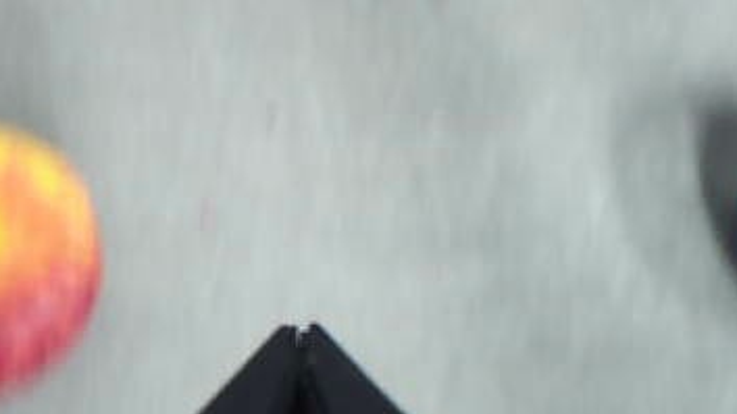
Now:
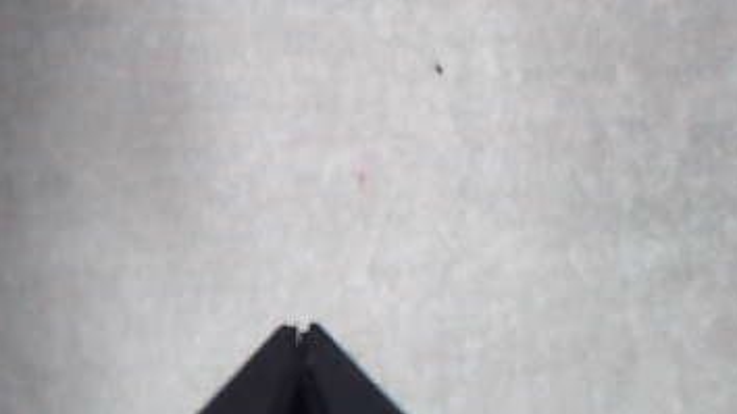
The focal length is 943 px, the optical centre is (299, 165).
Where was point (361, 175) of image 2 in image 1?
[203, 212]
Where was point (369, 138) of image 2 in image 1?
[210, 179]
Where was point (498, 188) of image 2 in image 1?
[329, 221]
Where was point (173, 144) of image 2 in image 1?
hidden
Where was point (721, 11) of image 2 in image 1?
[517, 69]
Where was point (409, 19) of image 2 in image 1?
[242, 77]
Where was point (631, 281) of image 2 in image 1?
[454, 301]
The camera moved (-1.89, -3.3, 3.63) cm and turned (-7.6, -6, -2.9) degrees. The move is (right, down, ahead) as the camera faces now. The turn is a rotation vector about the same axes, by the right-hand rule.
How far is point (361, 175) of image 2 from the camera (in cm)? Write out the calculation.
In image 1: (203, 212)
Lens distortion: small
With the camera's turn undone = (203, 212) rotated by (7.6, 6, 2.9) degrees = (303, 84)
Parallax in y = 84 - 175 = -91 px
Pixels from centre = 84 - 165 = -81 px
Depth = (focal length * move down - pixels from centre * move ahead) / parallax = (943 * (-3.3) - (-81) * 3.63) / (-91) = (-3111.9 - (-294.03)) / (-91) = -2817.87 / (-91) = 31.0 cm
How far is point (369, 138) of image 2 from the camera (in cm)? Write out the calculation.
In image 1: (210, 179)
Lens distortion: small
With the camera's turn undone = (210, 179) rotated by (7.6, 6, 2.9) degrees = (311, 52)
Parallax in y = 52 - 138 = -86 px
Pixels from centre = 52 - 165 = -113 px
Depth = (focal length * move down - pixels from centre * move ahead) / parallax = (943 * (-3.3) - (-113) * 3.63) / (-86) = (-3111.9 - (-410.19)) / (-86) = -2701.71 / (-86) = 31.4 cm
